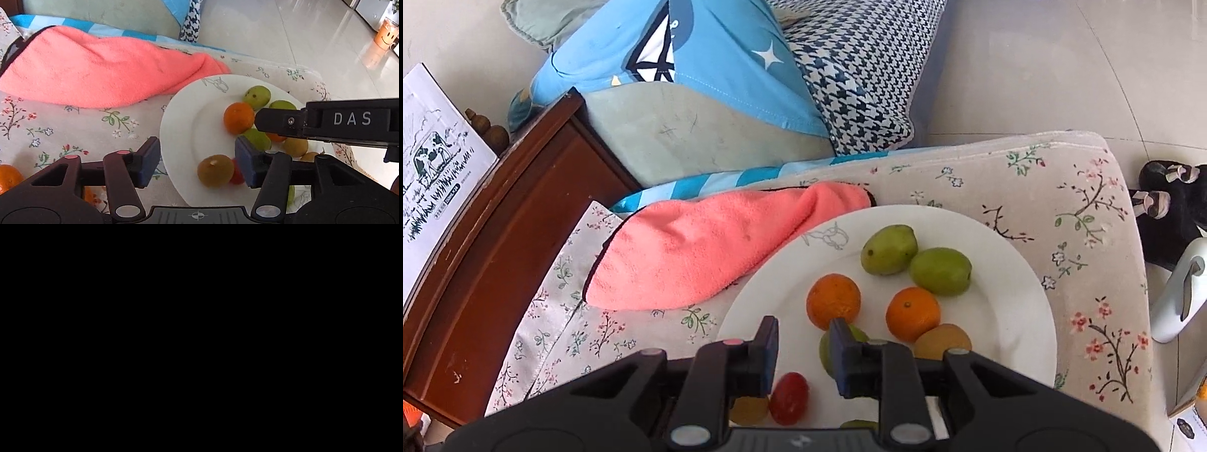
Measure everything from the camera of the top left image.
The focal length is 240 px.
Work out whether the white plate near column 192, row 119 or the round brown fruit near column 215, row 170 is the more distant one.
The white plate.
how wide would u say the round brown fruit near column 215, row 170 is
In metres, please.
0.03 metres.
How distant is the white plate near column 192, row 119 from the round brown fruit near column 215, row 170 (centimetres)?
7 centimetres.
